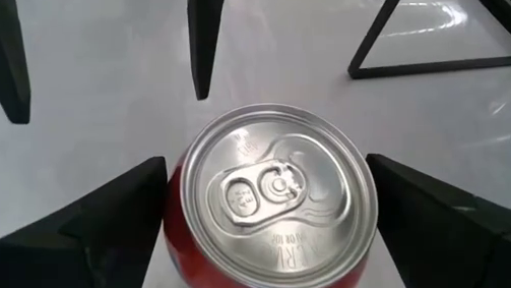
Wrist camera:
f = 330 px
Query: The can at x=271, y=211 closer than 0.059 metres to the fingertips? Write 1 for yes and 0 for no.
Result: 1
